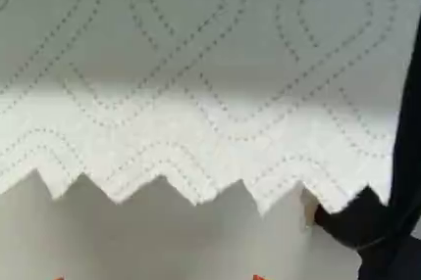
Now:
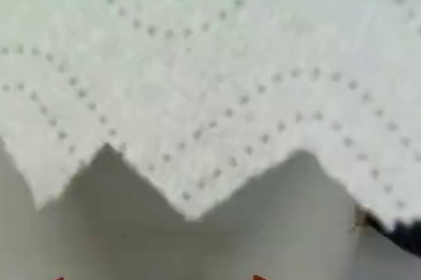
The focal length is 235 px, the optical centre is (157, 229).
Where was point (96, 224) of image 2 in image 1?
[88, 227]
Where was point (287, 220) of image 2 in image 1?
[249, 221]
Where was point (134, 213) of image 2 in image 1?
[121, 217]
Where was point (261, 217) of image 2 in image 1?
[228, 219]
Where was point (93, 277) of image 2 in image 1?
[86, 275]
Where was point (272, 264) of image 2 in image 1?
[240, 260]
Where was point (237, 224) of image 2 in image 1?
[209, 225]
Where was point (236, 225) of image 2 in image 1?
[207, 226]
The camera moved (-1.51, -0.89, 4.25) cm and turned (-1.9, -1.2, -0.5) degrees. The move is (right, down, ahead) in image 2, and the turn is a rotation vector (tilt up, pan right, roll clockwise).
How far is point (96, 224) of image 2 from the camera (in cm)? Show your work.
Same point in image 1: (88, 227)
Lens distortion: small
With the camera's turn undone = (88, 227) rotated by (1.9, 1.2, 0.5) degrees = (93, 219)
Disparity in y = 219 − 224 = -5 px, too small to triangulate
Depth by eye ≈ 28.0 cm
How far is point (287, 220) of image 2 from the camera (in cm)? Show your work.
Same point in image 1: (249, 221)
Lens distortion: small
With the camera's turn undone = (249, 221) rotated by (1.9, 1.2, 0.5) degrees = (255, 214)
Disparity in x = 255 − 287 = -32 px
Pixels from centre = 255 − 157 = 98 px
Depth = (focal length × move right − pixels from centre × move ahead) / disparity = (235 × (-1.51) − 98 × 4.25) / (-32) = (-354.85 − 416.5) / (-32) = -771.35 / (-32) = 24.1 cm
